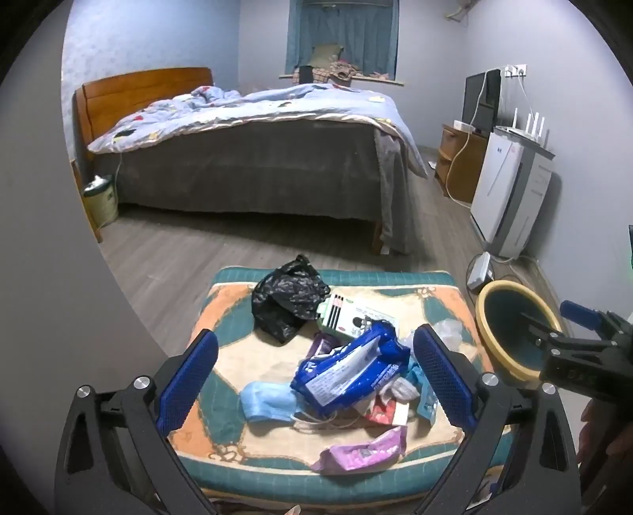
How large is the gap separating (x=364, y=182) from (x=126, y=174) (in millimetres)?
1359

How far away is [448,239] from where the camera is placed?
107.3 cm

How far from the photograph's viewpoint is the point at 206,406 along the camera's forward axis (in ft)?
0.897

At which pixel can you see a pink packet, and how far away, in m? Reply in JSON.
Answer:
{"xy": [360, 452], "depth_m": 0.215}

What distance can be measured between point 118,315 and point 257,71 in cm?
370.6

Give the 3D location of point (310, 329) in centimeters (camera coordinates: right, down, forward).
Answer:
(-1.1, 11.4, 39.8)

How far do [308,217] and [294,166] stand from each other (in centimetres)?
35.4

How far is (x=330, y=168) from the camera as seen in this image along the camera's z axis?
0.795 metres

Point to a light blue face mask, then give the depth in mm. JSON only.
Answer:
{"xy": [265, 402], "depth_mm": 269}

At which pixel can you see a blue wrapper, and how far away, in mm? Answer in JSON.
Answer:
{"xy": [348, 369], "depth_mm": 269}

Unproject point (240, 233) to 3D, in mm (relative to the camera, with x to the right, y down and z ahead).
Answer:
(-334, -122, 1028)

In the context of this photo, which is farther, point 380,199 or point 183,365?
point 380,199

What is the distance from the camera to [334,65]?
2.452 m

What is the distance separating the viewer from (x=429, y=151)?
104.06 inches

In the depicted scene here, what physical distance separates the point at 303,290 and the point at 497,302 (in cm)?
45.8

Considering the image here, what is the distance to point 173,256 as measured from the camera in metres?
0.891

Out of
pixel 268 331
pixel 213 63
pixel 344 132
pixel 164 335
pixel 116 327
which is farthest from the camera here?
pixel 213 63

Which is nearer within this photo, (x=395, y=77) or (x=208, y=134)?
(x=208, y=134)

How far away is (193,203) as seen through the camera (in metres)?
1.042

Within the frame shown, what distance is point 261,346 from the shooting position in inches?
14.42
